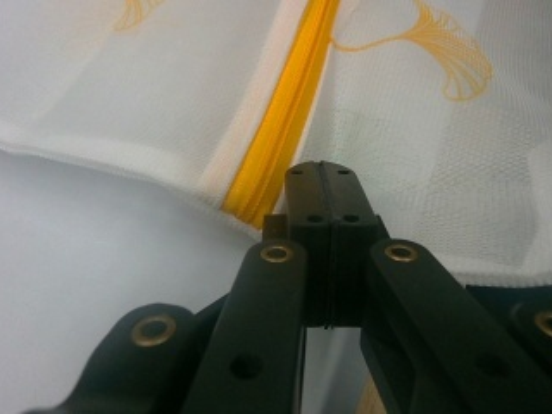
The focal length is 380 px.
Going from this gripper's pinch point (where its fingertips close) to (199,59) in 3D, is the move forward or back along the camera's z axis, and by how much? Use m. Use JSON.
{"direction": "forward", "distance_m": 0.031}

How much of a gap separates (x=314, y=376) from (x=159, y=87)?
108 mm

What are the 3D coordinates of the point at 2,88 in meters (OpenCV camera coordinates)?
(-0.099, -0.043, 0.140)

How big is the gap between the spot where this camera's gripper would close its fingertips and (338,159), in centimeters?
1.3

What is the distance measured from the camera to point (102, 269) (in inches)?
4.32

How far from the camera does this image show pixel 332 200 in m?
0.076

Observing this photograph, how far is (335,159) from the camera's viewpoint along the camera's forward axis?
11.0 centimetres

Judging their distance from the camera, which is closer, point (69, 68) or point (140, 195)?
point (140, 195)

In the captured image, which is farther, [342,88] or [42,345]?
[342,88]

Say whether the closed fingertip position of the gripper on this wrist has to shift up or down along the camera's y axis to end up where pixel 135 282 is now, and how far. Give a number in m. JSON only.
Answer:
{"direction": "down", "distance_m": 0.026}

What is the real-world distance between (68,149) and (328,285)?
0.101 m

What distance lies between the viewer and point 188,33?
5.71 inches

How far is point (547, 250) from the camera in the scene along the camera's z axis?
0.296ft

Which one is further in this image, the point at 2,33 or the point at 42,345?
the point at 2,33

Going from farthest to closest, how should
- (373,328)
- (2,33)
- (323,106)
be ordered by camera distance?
1. (2,33)
2. (323,106)
3. (373,328)

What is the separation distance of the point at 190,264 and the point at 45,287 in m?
0.041

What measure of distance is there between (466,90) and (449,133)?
0.061 feet

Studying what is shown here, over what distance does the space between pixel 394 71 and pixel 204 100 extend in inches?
2.56

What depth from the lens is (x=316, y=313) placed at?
74 millimetres

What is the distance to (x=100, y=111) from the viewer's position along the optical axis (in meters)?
0.133

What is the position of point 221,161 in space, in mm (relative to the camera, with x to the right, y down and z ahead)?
(-16, -13, 110)

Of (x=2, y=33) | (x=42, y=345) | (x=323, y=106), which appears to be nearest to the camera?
(x=42, y=345)

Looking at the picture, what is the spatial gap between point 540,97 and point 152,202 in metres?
0.125

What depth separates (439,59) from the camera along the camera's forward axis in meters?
0.124

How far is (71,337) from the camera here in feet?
0.333

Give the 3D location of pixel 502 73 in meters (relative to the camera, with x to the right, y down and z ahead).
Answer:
(0.075, -0.044, 0.119)

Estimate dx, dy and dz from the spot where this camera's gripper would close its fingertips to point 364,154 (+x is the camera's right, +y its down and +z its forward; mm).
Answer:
(17, -11, 3)
